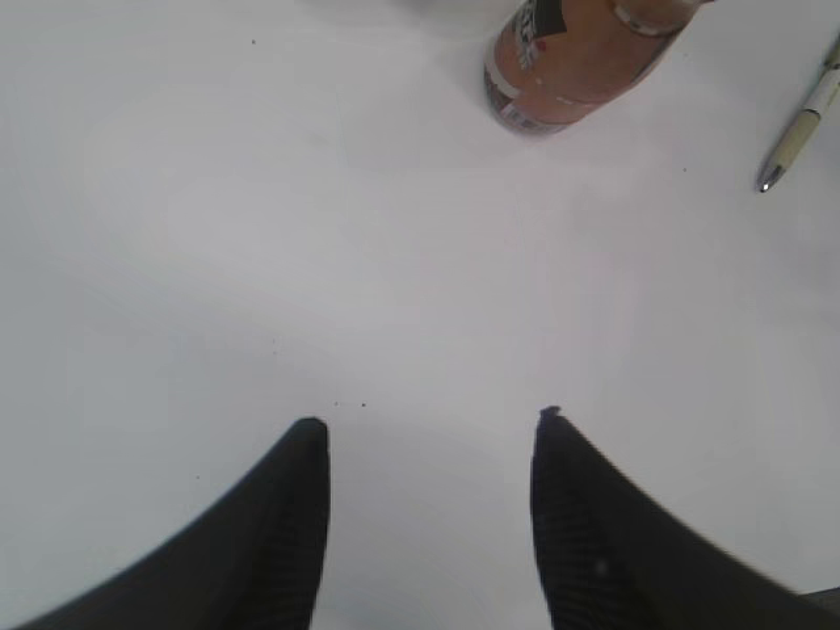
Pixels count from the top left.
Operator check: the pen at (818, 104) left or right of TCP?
right
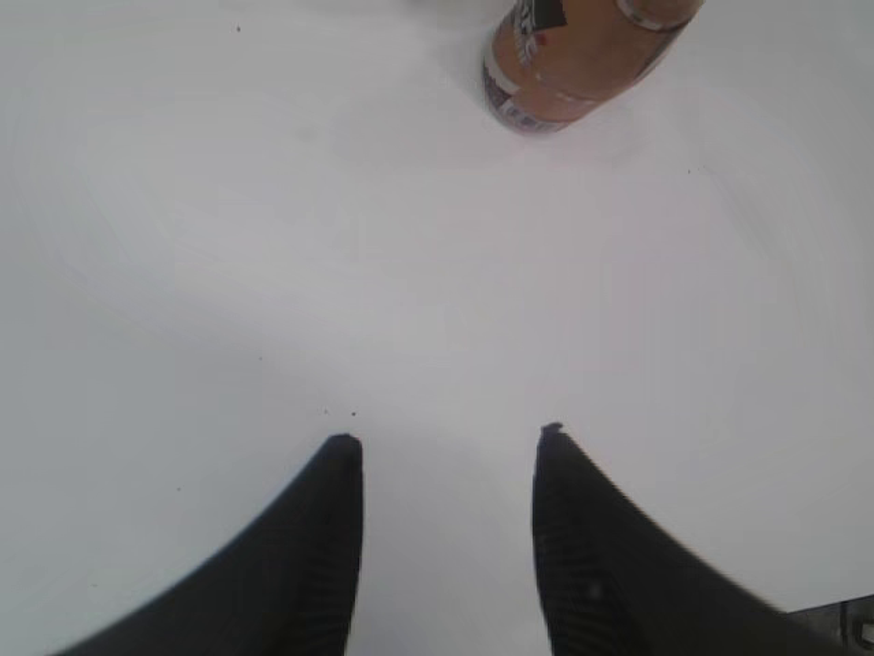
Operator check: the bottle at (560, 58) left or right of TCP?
right
